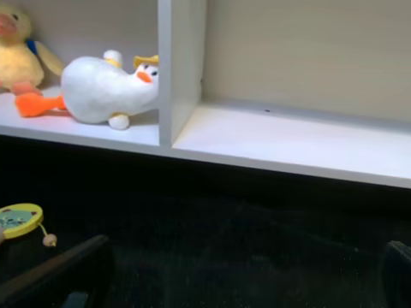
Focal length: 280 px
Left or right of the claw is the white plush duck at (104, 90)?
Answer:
left
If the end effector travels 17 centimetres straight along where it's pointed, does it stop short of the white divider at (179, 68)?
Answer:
yes
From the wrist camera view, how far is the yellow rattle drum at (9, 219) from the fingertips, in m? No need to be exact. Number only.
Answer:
0.31
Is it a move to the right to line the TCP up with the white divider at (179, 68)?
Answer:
no
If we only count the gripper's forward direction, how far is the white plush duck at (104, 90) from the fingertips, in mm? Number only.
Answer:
230
